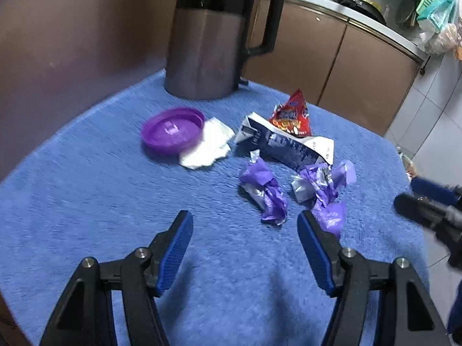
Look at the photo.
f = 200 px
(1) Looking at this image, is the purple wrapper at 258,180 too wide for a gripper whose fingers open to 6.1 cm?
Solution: No
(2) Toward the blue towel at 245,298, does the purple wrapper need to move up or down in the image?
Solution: down
